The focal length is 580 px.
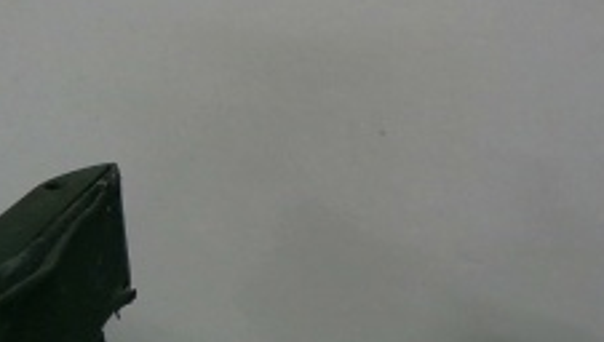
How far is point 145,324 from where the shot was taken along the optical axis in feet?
0.432

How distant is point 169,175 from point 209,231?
0.063 feet

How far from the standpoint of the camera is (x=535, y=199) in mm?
142

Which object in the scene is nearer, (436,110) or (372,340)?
(372,340)

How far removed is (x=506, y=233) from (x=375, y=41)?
66 mm

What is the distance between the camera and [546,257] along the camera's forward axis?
135 millimetres

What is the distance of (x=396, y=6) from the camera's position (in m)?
0.172

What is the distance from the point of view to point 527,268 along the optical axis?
0.438 ft

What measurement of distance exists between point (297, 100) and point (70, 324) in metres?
0.095

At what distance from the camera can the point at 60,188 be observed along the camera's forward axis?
0.277 ft

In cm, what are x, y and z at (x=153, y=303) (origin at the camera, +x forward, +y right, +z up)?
(13.4, -3.3, -3.0)

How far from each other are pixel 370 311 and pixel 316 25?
0.085 m

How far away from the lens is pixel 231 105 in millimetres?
158

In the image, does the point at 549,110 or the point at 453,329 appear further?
the point at 549,110

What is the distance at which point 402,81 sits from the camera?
0.524 ft

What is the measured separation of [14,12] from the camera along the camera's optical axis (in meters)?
0.178

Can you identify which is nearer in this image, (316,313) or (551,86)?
(316,313)

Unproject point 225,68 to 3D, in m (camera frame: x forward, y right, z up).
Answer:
(0.164, -0.021, 0.029)

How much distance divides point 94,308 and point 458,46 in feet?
0.404

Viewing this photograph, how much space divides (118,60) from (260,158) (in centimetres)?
5.3

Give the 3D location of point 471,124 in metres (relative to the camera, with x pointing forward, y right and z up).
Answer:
(0.152, 0.045, 0.012)
